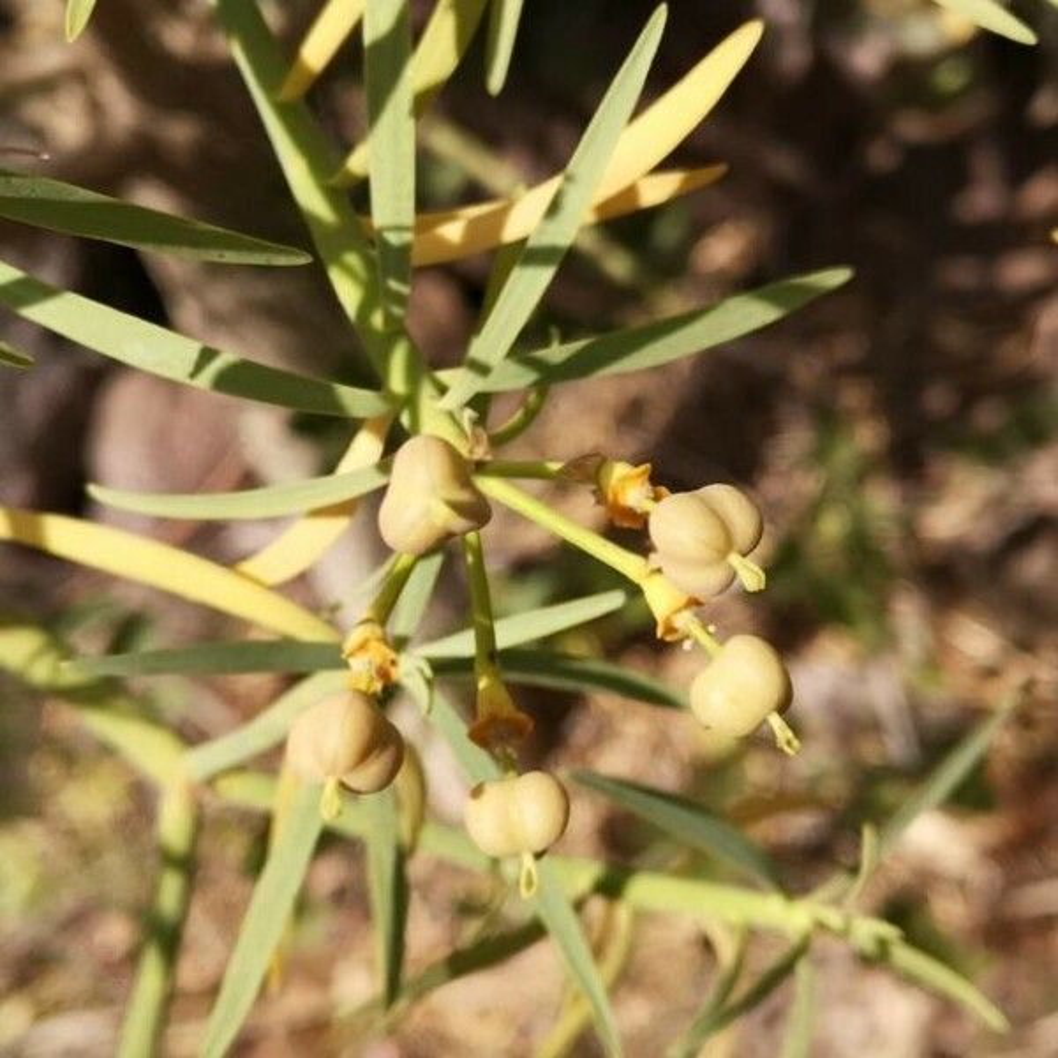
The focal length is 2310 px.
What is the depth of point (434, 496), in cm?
14.9
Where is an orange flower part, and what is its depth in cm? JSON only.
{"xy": [371, 658], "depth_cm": 16.2}
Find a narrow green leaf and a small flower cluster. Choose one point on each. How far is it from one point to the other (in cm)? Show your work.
Narrow green leaf: at (558, 223), depth ≈ 16.7 cm
Small flower cluster: at (499, 727), depth ≈ 16.3 cm
Difference in the image plane ≈ 3.6 cm
Depth difference = 16.7 - 16.3 = 0.4 cm
Total distance = √(difference in the image plane² + depth difference²) = √(3.6² + 0.4²) = 3.6 cm
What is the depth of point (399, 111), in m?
0.170
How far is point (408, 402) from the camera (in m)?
0.177
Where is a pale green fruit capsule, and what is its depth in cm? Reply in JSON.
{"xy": [429, 498], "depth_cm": 14.9}
